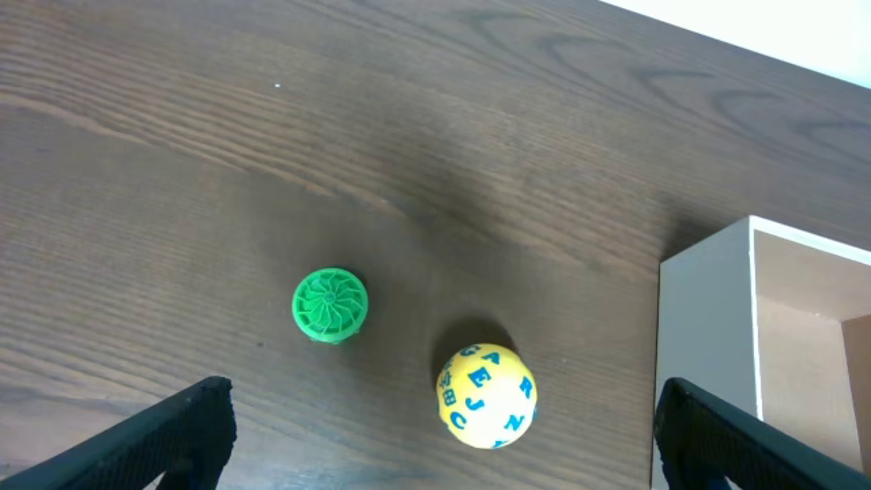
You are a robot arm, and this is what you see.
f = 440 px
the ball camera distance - 26.6 centimetres
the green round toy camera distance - 30.8 centimetres
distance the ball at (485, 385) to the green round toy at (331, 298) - 12.0 centimetres
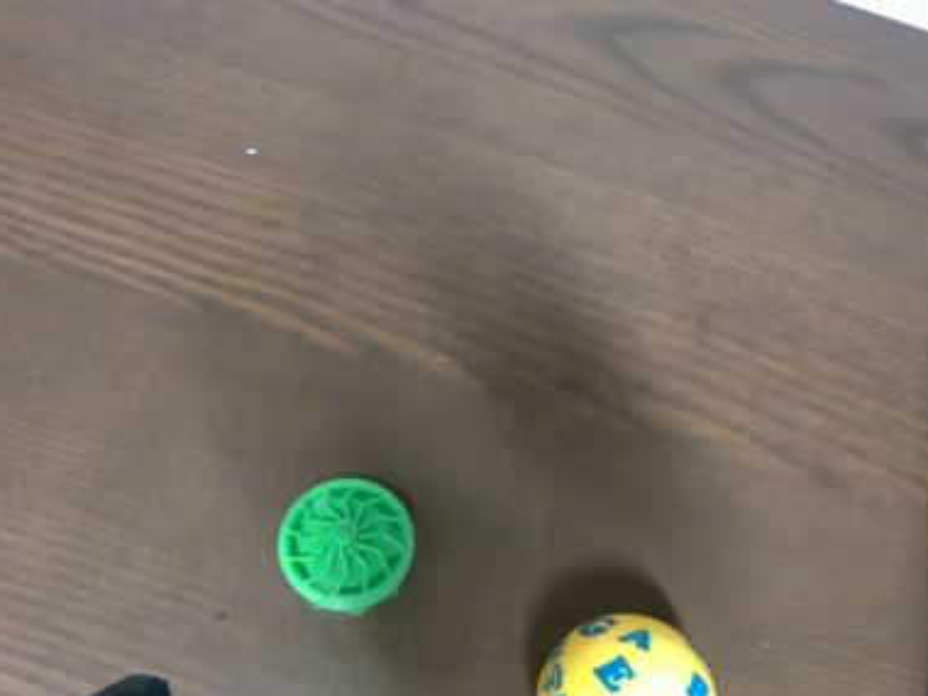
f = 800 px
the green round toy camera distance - 30.8 centimetres
